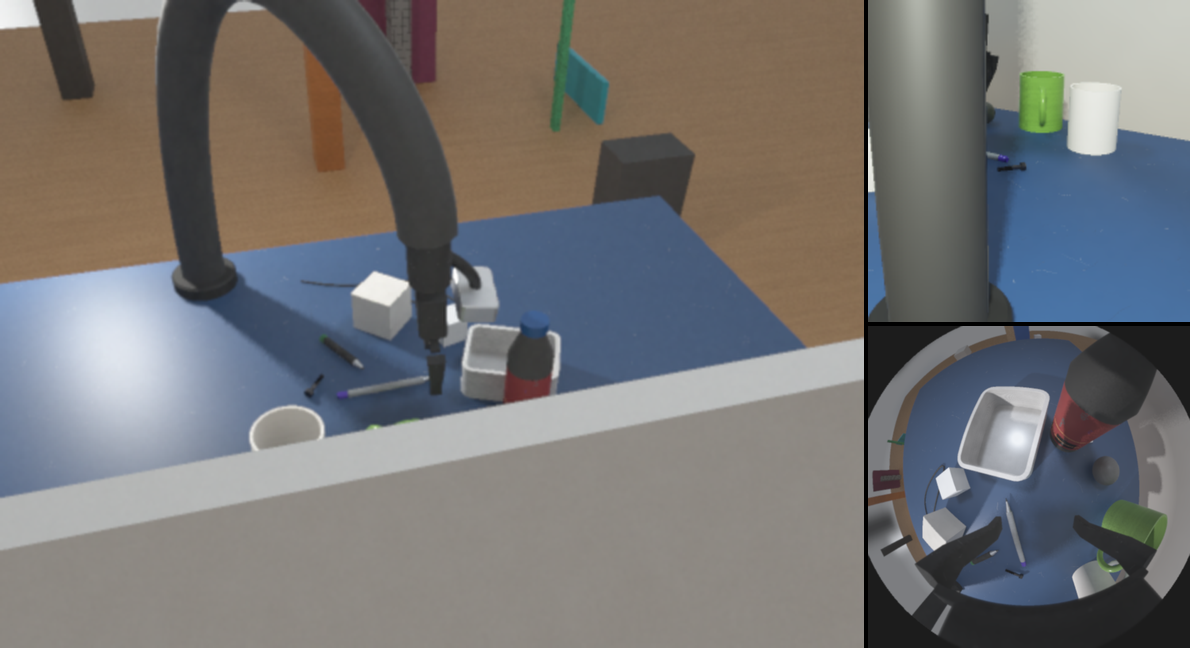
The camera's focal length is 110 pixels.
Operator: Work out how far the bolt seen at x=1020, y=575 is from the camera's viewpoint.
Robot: 16.0 cm.
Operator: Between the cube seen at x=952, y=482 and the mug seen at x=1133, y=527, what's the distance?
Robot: 23.5 cm.
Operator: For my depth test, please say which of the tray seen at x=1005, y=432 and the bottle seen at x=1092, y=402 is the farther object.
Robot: The tray.
